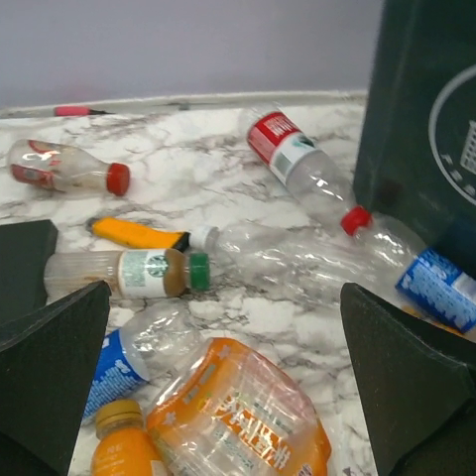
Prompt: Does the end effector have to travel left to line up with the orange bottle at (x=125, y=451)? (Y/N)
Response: Y

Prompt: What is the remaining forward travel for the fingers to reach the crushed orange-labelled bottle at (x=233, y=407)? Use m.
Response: The approach depth from the fingertips to the crushed orange-labelled bottle at (x=233, y=407) is about 0.022 m.

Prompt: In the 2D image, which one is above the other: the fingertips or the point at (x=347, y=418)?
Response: The fingertips appear above the point at (x=347, y=418) in the 2D image.

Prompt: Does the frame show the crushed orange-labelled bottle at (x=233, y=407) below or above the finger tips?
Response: The crushed orange-labelled bottle at (x=233, y=407) appears below the finger tips in the frame.

